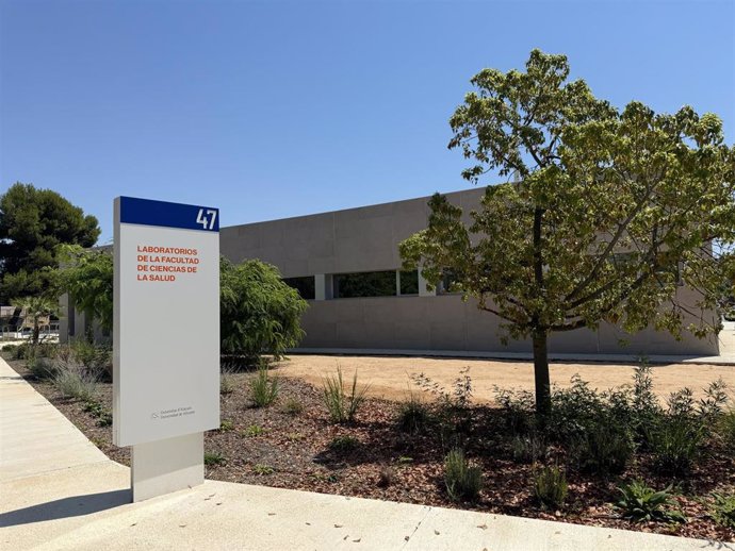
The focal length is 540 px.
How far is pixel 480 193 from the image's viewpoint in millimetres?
19859

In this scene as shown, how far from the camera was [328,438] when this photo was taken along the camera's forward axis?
729 centimetres

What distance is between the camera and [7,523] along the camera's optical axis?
4562 millimetres

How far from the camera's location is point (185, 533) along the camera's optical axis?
4238mm

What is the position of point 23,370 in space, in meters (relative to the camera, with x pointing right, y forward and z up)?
(-11.64, 18.22, -3.23)

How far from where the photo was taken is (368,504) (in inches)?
187

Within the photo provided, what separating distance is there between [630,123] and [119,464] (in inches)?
281

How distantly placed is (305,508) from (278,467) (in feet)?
5.03

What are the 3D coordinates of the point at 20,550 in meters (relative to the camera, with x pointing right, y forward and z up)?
(-2.57, 3.98, -2.04)

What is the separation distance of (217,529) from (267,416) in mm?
4473

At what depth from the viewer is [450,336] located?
835 inches

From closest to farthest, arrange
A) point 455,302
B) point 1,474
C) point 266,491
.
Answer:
1. point 266,491
2. point 1,474
3. point 455,302

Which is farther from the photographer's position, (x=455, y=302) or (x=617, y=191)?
(x=455, y=302)

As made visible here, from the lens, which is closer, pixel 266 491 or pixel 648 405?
pixel 266 491

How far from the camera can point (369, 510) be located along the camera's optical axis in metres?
4.63

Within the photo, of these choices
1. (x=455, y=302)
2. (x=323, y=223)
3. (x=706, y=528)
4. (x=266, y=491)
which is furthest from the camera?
(x=323, y=223)

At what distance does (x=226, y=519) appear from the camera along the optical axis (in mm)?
4500

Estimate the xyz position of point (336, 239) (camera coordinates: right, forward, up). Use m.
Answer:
(-1.42, 24.36, 1.62)

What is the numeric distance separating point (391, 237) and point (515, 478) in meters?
17.7

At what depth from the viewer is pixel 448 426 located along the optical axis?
7.09 metres

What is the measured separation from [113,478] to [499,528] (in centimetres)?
415

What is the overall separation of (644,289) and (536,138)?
2.50 metres

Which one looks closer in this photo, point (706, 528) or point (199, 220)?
point (706, 528)
